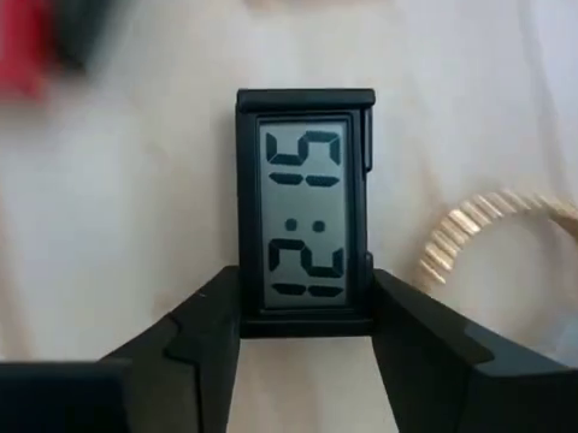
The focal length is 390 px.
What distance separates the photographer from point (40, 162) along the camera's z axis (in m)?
0.10

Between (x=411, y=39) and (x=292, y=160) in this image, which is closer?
(x=292, y=160)

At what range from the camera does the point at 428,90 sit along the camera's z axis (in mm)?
120

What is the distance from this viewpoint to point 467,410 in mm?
61

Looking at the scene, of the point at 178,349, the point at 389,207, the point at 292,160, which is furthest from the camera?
the point at 389,207

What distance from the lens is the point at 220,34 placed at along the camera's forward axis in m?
0.11

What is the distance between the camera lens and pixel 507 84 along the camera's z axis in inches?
4.92

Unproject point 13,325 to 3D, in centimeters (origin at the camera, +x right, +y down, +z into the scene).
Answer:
(-7.3, 2.9, 9.8)

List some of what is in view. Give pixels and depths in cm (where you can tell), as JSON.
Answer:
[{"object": "small black digital clock", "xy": [306, 211], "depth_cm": 9.7}, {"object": "gold watch band", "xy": [519, 260]}]

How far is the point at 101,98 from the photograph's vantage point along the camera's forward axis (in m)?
0.10

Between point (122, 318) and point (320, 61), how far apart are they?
0.09 meters

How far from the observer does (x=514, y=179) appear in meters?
0.13

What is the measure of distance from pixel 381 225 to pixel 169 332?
72mm

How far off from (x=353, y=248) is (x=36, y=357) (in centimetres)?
8.8

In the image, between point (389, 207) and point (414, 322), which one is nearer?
point (414, 322)

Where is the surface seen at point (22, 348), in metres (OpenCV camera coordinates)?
(-0.071, 0.035, 0.099)

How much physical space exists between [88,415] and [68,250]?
0.08 metres

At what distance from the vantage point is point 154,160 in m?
0.10
